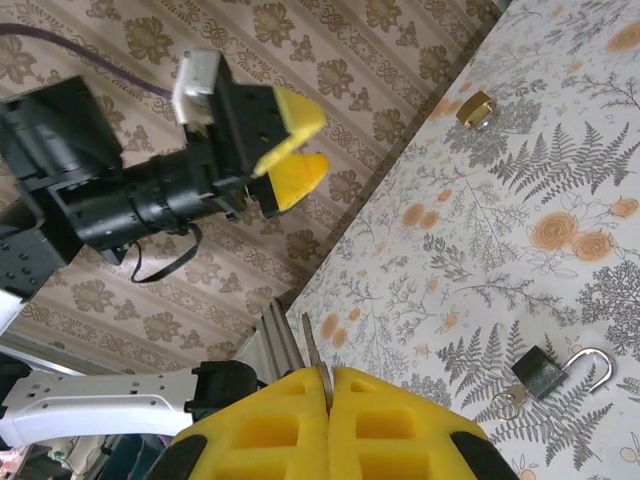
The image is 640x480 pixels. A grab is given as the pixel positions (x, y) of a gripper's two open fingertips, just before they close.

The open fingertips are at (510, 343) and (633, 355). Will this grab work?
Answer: No

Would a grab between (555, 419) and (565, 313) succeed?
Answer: No

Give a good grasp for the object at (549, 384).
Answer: [[530, 326], [582, 412]]

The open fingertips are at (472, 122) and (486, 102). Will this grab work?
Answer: No

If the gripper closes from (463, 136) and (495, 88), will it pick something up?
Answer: Yes

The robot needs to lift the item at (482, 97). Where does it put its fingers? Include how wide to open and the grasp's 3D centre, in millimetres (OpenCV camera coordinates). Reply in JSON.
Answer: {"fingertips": [[458, 130], [497, 93]], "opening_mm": 69, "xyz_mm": [220, -181, 552]}

